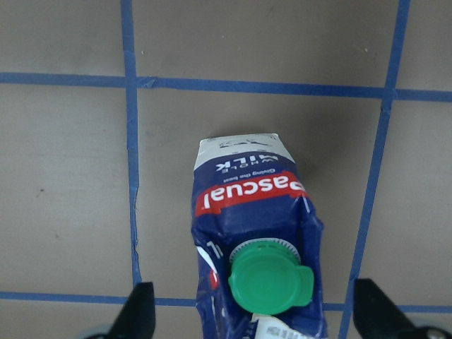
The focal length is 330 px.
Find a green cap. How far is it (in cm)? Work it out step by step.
Position in the image: (269, 282)
Opposite edges: (231, 272), (313, 284)
Size in the image = sqrt((313 - 231)**2 + (284 - 272)**2) = 83 px
Actual size ~ 3.5 cm
Depth = focal length * actual size / size in the image = 330 * 3.5 / 83 = 13.9 cm
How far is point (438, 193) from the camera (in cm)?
33.4
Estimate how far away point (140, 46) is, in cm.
29.0
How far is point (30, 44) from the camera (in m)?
0.29
